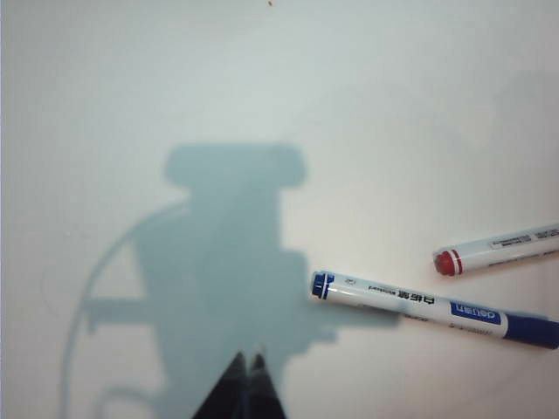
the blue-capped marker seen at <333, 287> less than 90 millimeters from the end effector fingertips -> No.
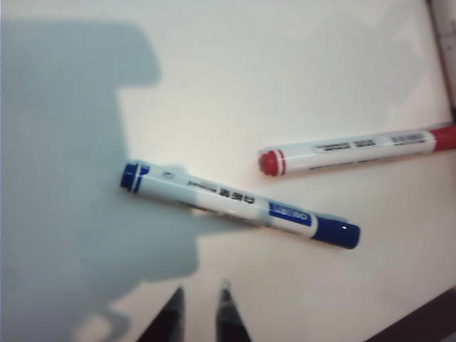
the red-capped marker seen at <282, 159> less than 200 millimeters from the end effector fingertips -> Yes.
